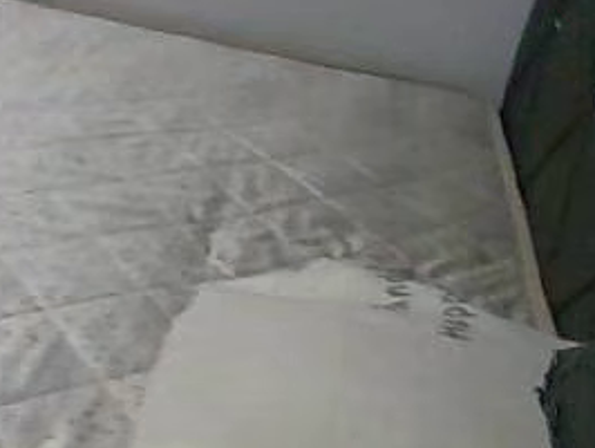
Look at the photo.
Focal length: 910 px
Pixel (27, 178) is how far from the camera? Round it. 35 inches
Is pixel (191, 169) or is pixel (202, 95) the farther one from the camera? pixel (202, 95)
Would you say pixel (506, 370) sits under 10 inches away from the camera? no
Quick one: depth of pixel (59, 325)? Round it. 28 inches
Work out how far pixel (197, 68) is from the camera's viewpoint. Round it. 49 inches
